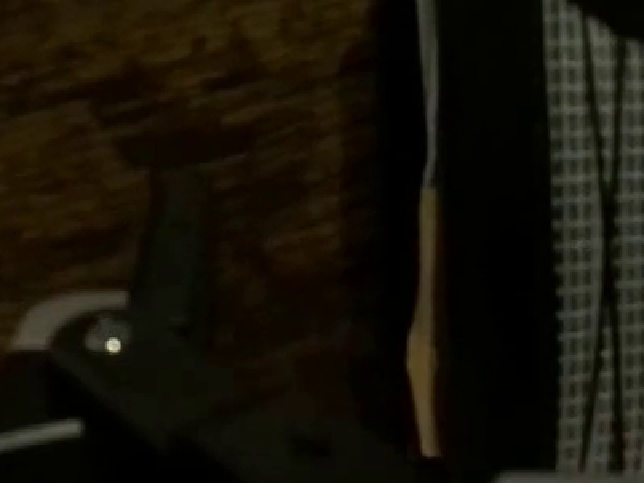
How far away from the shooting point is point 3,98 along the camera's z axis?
7.23 inches

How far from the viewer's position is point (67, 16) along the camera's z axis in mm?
183

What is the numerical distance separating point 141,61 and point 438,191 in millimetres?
54

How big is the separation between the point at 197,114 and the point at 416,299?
46mm

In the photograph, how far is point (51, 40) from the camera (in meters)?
0.183

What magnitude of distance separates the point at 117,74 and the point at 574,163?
0.240 feet

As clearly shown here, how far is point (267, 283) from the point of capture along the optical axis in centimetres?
19.8

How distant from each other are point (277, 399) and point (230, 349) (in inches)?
0.44

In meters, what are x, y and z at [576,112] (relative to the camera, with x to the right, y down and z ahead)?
(0.037, -0.019, 0.170)

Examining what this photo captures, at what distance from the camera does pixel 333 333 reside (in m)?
0.202

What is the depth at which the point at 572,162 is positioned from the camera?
0.171m

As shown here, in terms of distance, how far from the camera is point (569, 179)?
0.562 ft

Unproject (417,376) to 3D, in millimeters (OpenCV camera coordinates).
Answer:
(15, 21, 188)

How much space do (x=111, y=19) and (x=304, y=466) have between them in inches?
4.40

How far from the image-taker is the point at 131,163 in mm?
190

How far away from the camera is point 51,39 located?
18.3 cm

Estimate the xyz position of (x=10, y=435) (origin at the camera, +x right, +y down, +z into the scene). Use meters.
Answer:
(-0.030, 0.018, 0.113)

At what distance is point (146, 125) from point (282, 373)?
4.8 centimetres
